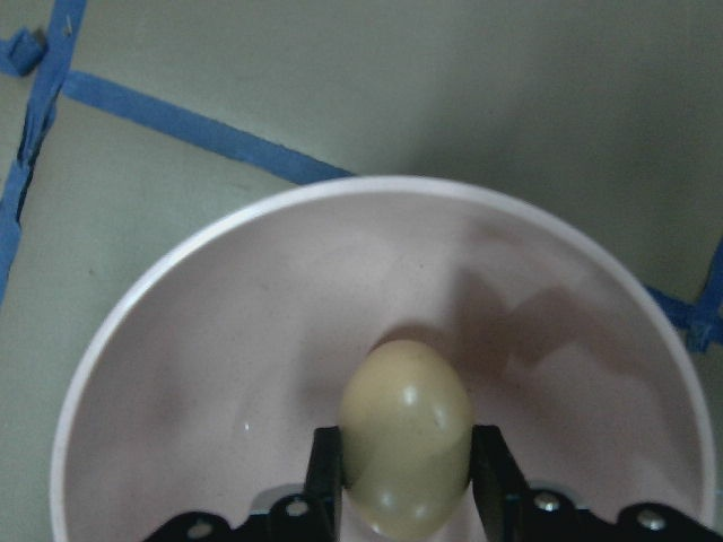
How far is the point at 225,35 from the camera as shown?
0.616 ft

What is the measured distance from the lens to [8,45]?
0.187m

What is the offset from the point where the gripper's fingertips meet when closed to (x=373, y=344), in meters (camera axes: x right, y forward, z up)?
(-0.009, 0.032, 0.031)

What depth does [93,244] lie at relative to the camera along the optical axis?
0.195 metres

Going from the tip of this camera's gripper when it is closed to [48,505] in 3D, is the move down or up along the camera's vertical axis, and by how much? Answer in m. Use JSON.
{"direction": "down", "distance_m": 0.034}

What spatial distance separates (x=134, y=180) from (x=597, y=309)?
0.162 metres

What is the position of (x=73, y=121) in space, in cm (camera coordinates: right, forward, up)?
(-10.7, 19.1, 5.5)

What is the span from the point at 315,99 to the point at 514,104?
0.072 meters

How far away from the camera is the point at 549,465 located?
176 millimetres

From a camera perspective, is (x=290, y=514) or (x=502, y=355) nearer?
(x=290, y=514)

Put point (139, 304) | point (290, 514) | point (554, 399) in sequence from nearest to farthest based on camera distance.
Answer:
point (290, 514) < point (139, 304) < point (554, 399)

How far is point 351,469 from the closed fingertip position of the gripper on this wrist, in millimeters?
18

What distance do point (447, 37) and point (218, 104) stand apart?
86 millimetres

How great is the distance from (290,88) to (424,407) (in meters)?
0.121

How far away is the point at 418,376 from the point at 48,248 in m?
0.146

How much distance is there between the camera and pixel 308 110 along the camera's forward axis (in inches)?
7.49

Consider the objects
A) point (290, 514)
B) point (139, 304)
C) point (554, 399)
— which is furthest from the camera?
point (554, 399)

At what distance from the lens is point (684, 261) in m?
0.195

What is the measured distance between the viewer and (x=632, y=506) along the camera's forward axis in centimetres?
10.9

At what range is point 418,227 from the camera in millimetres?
151

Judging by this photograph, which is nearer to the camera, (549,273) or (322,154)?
(549,273)

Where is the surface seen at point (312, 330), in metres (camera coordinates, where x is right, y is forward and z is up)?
(-0.019, 0.184, -0.021)

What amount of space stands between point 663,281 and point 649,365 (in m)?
0.064

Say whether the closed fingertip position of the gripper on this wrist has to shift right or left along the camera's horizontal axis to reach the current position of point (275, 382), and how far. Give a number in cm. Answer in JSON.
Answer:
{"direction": "left", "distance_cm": 4.5}

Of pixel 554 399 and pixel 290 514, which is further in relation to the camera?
pixel 554 399

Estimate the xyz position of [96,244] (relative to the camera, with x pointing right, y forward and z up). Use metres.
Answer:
(-0.101, 0.195, 0.010)

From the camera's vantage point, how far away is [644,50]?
0.188 metres
